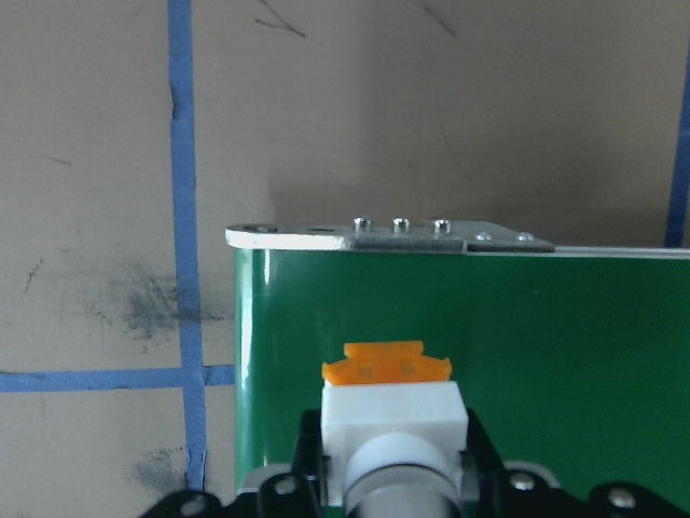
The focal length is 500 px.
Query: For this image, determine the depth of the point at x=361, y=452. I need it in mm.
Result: 122 millimeters
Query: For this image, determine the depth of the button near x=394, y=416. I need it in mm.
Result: 124 millimeters
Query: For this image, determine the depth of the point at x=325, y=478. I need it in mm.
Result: 131 millimeters
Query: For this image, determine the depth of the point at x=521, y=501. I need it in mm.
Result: 105 millimeters
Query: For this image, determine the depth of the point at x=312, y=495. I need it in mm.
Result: 111 millimeters
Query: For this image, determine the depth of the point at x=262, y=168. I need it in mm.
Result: 231 millimeters
